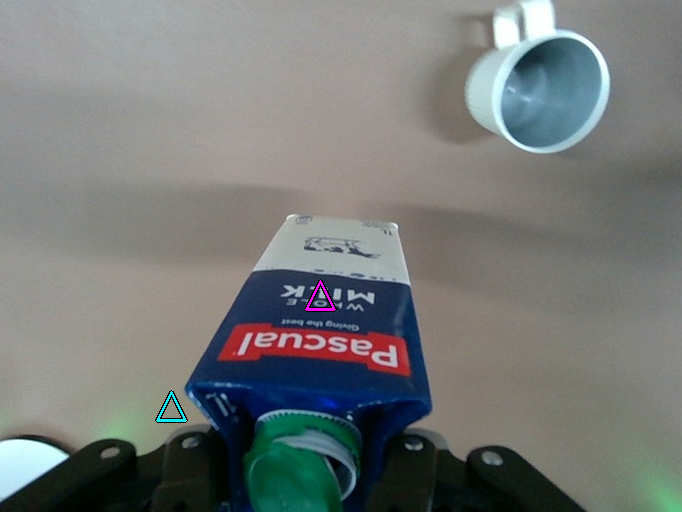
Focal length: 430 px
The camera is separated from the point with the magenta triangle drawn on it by 15.8 cm.
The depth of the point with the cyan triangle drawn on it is 55.8 cm.
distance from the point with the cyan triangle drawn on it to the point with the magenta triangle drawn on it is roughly 48.8 cm
